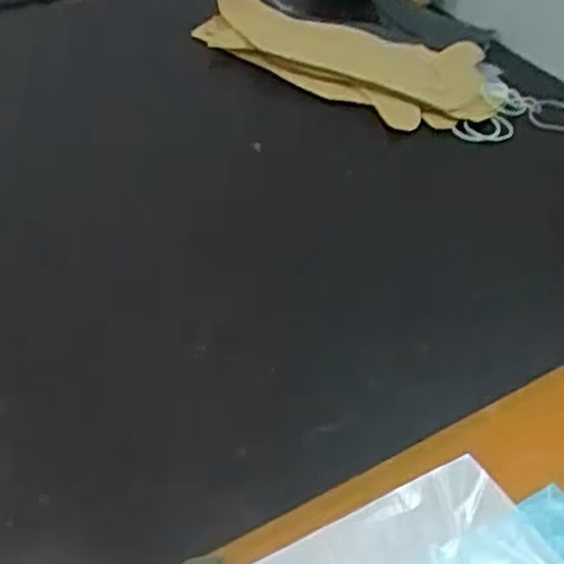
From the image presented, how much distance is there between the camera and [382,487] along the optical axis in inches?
13.84

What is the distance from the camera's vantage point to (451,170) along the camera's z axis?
592mm

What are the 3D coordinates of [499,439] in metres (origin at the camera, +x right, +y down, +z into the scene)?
(0.109, 0.079, 0.377)

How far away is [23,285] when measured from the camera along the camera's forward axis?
1.066 metres

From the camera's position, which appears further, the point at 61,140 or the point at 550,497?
the point at 61,140

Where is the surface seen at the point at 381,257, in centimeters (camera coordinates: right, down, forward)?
(8.4, -2.1, 63.7)

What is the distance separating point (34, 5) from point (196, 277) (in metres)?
0.366

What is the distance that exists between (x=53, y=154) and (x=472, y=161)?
49.2 cm

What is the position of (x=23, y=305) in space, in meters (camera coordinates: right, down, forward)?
(-0.377, 0.035, 1.087)

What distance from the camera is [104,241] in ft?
3.136

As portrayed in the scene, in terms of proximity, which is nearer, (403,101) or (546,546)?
(546,546)

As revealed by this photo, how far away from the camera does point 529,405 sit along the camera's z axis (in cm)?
39.2

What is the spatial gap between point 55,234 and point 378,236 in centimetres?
51.0

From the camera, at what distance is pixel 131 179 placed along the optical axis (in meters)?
0.874

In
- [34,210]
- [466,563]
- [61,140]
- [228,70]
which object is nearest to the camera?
[466,563]

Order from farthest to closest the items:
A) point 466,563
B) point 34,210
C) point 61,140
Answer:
point 34,210 → point 61,140 → point 466,563

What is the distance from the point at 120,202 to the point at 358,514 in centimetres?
62.8

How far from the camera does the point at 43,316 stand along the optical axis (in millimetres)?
1093

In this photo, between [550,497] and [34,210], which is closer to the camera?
[550,497]

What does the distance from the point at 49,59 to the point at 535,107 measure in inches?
18.19

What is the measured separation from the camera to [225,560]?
1.047ft

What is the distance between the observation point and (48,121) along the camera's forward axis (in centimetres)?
84.0

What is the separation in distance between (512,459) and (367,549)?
93 mm
